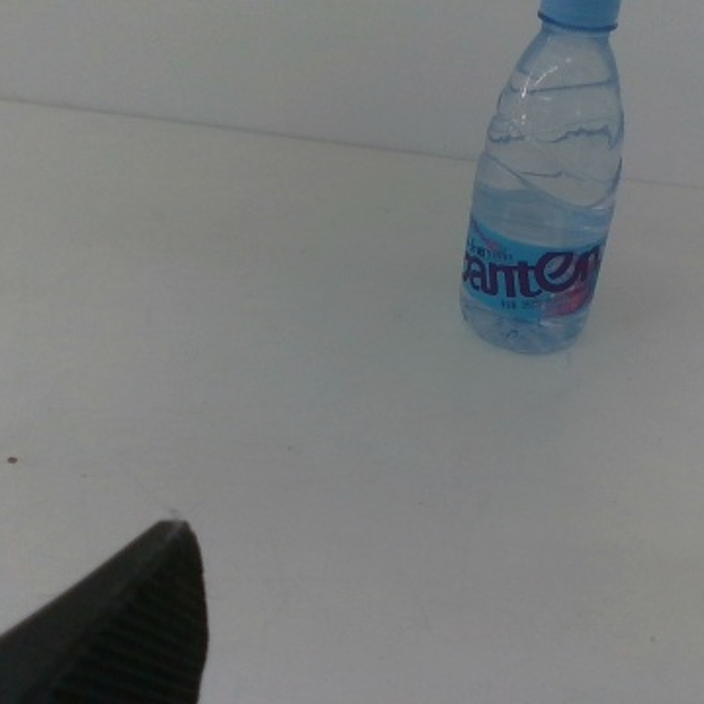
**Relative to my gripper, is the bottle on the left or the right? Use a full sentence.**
For alignment with the bottle, the direction of travel is right.

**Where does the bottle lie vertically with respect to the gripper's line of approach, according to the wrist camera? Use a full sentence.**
For the arm to point straight at the bottle, its up/down shift in the gripper's own frame is 1.6 centimetres up.

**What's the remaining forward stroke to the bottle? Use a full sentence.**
The gripper's remaining advance to be level with the bottle is 28.9 centimetres.

